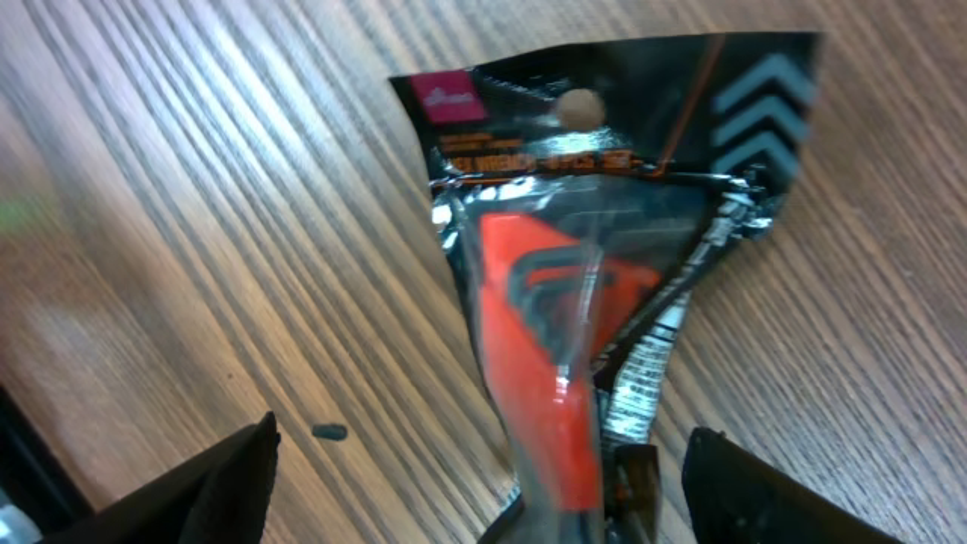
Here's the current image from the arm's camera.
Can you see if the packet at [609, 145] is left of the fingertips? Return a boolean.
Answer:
False
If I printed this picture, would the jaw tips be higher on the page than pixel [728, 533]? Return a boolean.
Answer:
True.
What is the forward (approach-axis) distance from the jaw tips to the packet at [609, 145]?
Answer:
Approximately 0.8 in.
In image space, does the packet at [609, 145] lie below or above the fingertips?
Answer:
Above.
